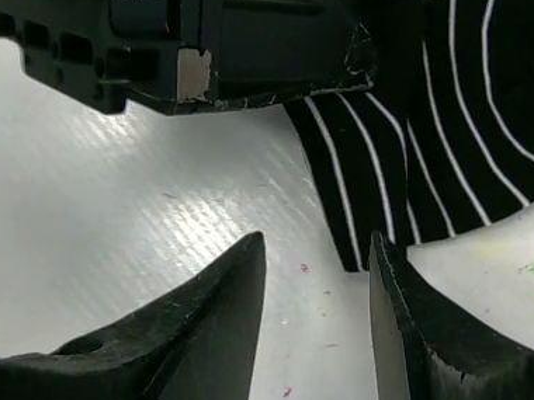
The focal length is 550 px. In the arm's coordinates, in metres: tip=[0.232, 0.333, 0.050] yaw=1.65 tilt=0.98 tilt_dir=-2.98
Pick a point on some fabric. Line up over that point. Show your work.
Fabric: pixel (496, 96)
Where the gripper would land: (334, 246)
Offset right in the picture ≈ 0.054 m
Offset up in the picture ≈ 0.050 m
Picture right, in the arm's axes = (cos(yaw), sin(yaw)) = (cos(1.65), sin(1.65)) = (-0.079, 0.997)
Picture up, in the arm's axes = (-sin(yaw), cos(yaw)) = (-0.997, -0.079)
Move = offset right × picture right + offset up × picture up = 0.054 × (-0.079, 0.997) + 0.050 × (-0.997, -0.079) = (-0.054, 0.050) m
New position = tip + move = (0.232, 0.333) + (-0.054, 0.050) = (0.178, 0.383) m
Distance to move = √((-0.054)² + 0.050²) = 0.074 m
Lined up before moving (within 0.02 m)? 0.074 ≥ 0.02, so no
